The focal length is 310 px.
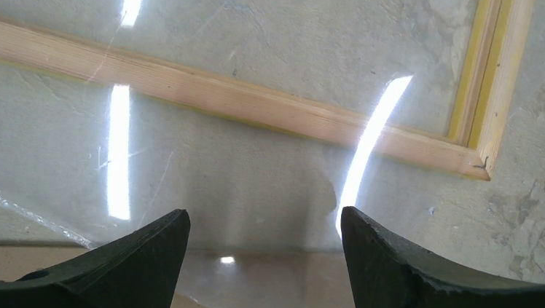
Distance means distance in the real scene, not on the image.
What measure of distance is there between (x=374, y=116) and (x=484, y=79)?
6.6 cm

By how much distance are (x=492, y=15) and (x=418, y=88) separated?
59mm

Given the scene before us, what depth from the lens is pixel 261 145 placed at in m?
0.168

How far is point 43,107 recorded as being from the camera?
0.495 ft

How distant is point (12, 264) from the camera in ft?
0.482

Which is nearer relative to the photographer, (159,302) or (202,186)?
(159,302)

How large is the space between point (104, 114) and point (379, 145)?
0.144 metres

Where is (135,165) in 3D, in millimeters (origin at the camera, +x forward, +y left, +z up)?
(158, 68, -6)

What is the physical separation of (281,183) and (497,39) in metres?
0.145

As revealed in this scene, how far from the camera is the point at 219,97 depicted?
0.527 ft

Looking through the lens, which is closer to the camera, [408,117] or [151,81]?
[151,81]

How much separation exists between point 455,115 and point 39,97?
0.220 m

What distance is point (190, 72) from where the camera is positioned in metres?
0.159

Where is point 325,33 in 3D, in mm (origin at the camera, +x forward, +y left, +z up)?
(171, -29, 66)

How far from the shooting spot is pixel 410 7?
17.8 cm

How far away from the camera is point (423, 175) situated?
18.3 centimetres

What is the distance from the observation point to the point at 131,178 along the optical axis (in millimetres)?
158

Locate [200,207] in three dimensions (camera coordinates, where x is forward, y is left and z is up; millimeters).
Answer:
(163, 38, -28)

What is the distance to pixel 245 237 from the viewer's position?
0.167 m

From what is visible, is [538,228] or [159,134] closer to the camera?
[159,134]

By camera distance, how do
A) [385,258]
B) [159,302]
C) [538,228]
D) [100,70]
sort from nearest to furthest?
[385,258] → [159,302] → [100,70] → [538,228]

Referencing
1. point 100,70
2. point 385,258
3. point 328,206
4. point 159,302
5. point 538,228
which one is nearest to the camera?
point 385,258
